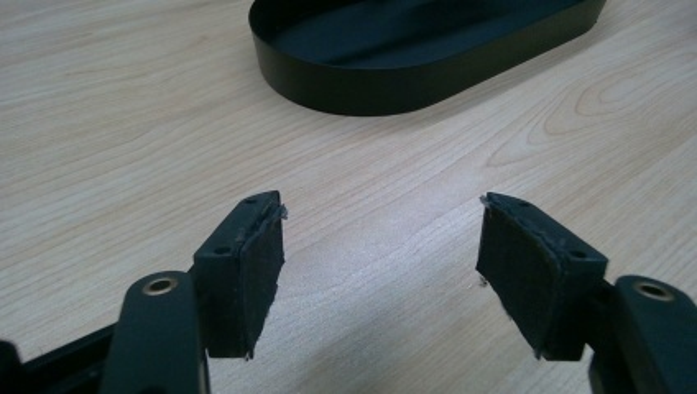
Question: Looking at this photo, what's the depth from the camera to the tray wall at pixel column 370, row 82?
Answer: I'd estimate 19.3cm.

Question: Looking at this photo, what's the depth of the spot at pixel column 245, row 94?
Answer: I'd estimate 22.6cm.

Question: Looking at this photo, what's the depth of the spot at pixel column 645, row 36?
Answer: I'd estimate 26.5cm.

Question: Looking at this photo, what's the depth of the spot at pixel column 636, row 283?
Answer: I'd estimate 6.5cm.

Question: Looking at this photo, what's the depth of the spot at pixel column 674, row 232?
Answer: I'd estimate 15.5cm.

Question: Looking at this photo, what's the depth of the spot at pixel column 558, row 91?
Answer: I'd estimate 22.3cm.

